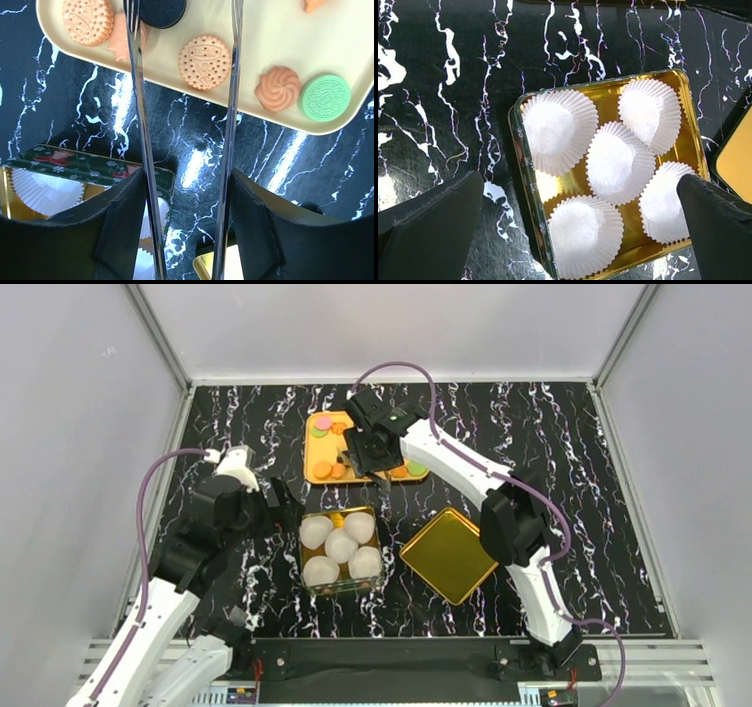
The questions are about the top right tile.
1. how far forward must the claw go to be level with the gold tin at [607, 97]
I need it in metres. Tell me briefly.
0.161 m forward.
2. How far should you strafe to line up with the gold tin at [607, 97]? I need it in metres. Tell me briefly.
It comes to 0.021 m right.
